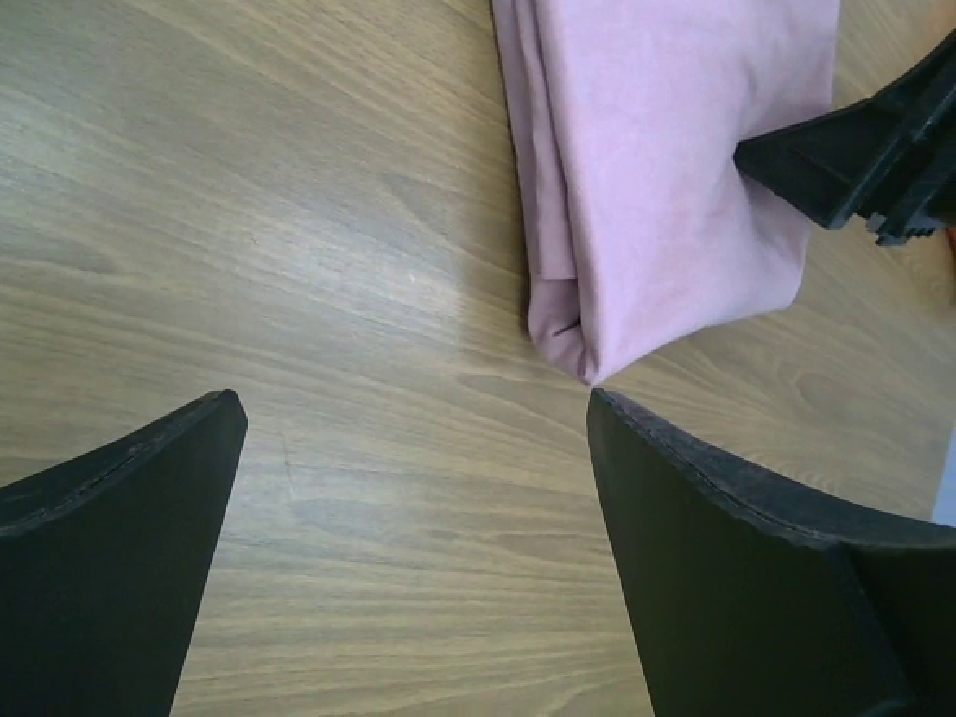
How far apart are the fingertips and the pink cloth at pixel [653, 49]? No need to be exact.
roughly 233 millimeters

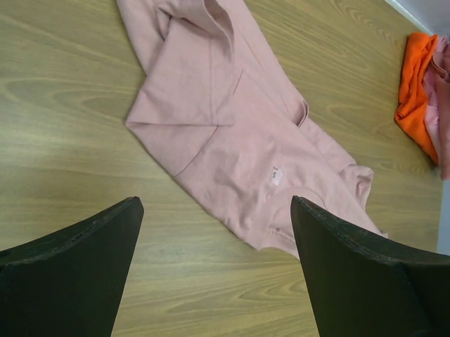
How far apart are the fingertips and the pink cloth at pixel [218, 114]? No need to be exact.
roughly 173 millimeters

